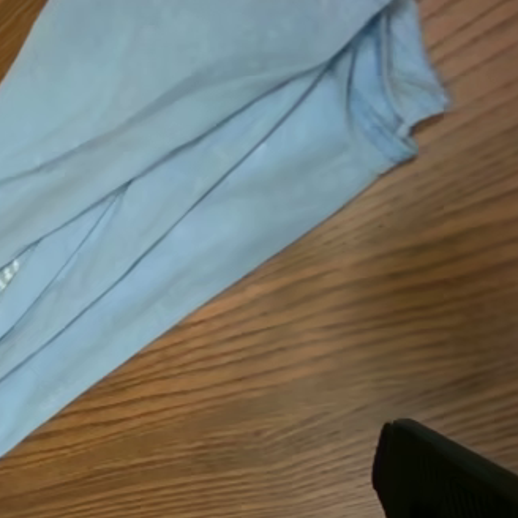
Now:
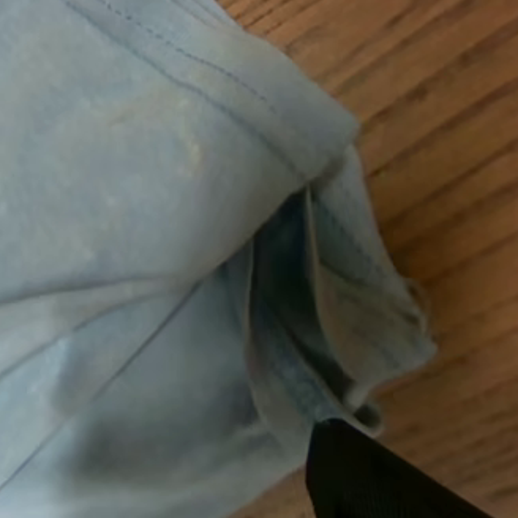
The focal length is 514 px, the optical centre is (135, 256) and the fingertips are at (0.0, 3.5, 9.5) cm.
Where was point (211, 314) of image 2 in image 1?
[325, 97]
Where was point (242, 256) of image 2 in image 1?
[345, 59]
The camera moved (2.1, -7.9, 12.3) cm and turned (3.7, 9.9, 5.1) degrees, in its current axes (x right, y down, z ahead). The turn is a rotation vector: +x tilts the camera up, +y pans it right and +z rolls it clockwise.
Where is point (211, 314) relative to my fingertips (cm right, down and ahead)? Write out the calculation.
Same point in image 1: (325, 97)
Lens distortion: small
Without the rotation = (325, 97) rotated by (-3.7, -9.9, -5.1) degrees = (215, 127)
Shift in y = 127 - 314 = -187 px
Pixels from centre = 127 - 256 = -129 px
Depth = (focal length * move down - pixels from centre * move ahead) / shift = (514 * (-7.9) - (-129) * 12.3) / (-187) = (-4060.6 - (-1586.7)) / (-187) = -2473.9 / (-187) = 13.2 cm
Right of the camera = (x - centre x) * depth / focal length = (211 - 135) * 13.2 / 514 = 2.0 cm
Down from the camera = (y - centre y) * depth / focal length = (314 - 256) * 13.2 / 514 = 1.5 cm
Offset = (right, down, depth) - fingertips = (2.0, 1.5, 13.2) - (0.0, 3.5, 9.5) = (2.0, -2.0, 3.7) cm
Would closing now pinch that exact spot? no
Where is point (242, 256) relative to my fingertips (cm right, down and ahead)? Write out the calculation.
Same point in image 1: (345, 59)
Lens distortion: small
Without the rotation = (345, 59) rotated by (-3.7, -9.9, -5.1) degrees = (229, 92)
Shift in y = 92 - 256 = -164 px
Pixels from centre = 92 - 256 = -164 px
Depth = (focal length * move down - pixels from centre * move ahead) / shift = (514 * (-7.9) - (-164) * 12.3) / (-164) = (-4060.6 - (-2017.2)) / (-164) = -2043.4 / (-164) = 12.5 cm
Right of the camera = (x - centre x) * depth / focal length = (242 - 135) * 12.5 / 514 = 2.6 cm
Down from the camera = (y - centre y) * depth / focal length = (256 - 256) * 12.5 / 514 = 0.0 cm
Offset = (right, down, depth) - fingertips = (2.6, 0.0, 12.5) - (0.0, 3.5, 9.5) = (2.6, -3.5, 3.0) cm
Would closing now pinch that exact spot? no
